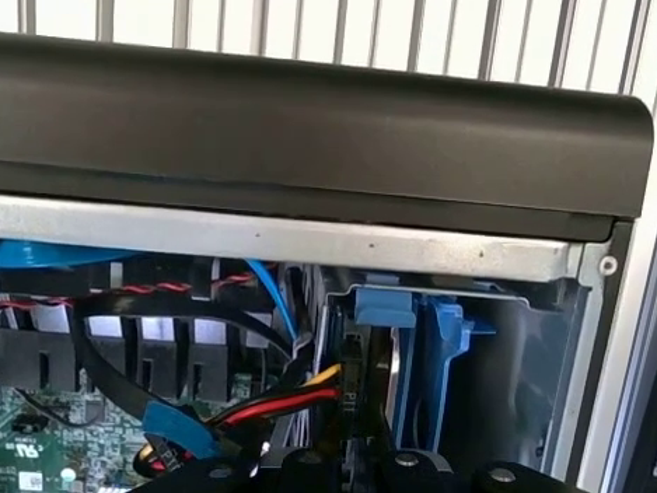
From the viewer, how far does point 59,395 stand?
296mm

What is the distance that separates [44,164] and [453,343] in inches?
5.04

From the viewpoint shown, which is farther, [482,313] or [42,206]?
[482,313]

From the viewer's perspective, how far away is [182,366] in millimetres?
223

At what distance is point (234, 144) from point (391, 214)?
4.2 cm

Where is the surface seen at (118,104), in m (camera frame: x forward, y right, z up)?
(0.127, -0.049, 0.033)

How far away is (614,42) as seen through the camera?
0.308 metres

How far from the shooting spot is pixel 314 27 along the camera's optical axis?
29.6 centimetres

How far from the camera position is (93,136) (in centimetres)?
12.8

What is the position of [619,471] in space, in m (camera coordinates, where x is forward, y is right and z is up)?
(0.354, 0.187, -0.145)

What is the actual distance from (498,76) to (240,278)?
193mm

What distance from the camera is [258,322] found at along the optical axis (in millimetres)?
210

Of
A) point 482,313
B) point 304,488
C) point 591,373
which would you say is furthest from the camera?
point 482,313

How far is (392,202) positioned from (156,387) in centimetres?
13.9

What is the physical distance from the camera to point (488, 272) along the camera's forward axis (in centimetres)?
14.3

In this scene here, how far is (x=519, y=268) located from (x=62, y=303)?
6.48 inches

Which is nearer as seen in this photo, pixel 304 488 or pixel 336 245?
pixel 304 488

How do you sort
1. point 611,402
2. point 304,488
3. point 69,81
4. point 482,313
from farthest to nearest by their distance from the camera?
point 611,402, point 482,313, point 69,81, point 304,488

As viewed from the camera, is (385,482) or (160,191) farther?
(160,191)

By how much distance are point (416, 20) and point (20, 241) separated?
0.776ft

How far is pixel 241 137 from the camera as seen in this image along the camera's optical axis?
0.428 feet

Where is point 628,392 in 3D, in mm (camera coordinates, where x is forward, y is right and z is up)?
(354, 191, -94)

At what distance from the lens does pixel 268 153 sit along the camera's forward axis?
0.132 meters
